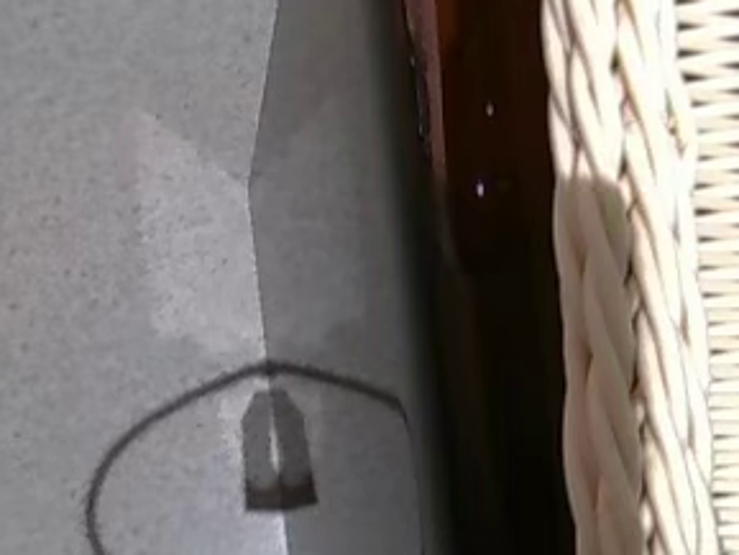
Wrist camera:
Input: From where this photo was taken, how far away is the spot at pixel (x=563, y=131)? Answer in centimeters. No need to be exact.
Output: Roughly 14 cm
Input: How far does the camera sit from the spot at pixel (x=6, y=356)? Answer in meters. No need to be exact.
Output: Roughly 0.56 m
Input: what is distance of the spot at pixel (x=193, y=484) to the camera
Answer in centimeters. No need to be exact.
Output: Roughly 54 cm
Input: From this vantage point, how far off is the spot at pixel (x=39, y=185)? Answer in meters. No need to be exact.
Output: Roughly 0.58 m
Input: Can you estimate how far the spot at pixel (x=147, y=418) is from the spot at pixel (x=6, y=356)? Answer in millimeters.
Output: Roughly 89 mm
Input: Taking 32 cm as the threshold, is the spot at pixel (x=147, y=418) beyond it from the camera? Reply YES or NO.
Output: YES
